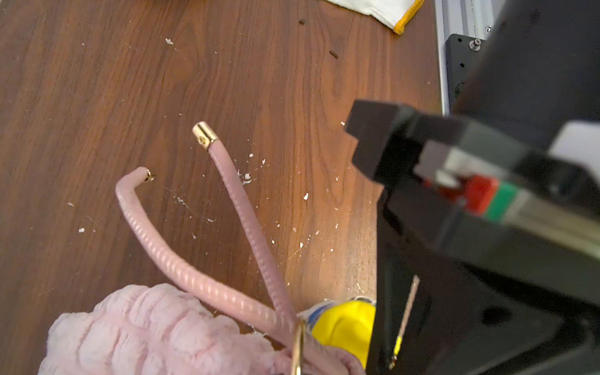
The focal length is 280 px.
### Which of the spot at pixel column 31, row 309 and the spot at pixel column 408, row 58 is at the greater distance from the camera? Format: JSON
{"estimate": "spot at pixel column 408, row 58"}

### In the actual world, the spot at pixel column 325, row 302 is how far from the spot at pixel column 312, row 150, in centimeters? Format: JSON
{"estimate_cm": 14.8}

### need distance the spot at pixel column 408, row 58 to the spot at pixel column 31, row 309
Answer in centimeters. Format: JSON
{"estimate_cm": 46.8}

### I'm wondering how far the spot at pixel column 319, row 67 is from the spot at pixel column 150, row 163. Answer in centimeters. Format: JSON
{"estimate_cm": 22.1}

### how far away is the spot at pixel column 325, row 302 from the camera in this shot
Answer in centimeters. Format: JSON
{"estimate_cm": 25.5}

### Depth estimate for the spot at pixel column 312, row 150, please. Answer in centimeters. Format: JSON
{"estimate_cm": 31.5}

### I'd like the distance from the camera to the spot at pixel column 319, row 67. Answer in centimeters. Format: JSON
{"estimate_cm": 35.7}

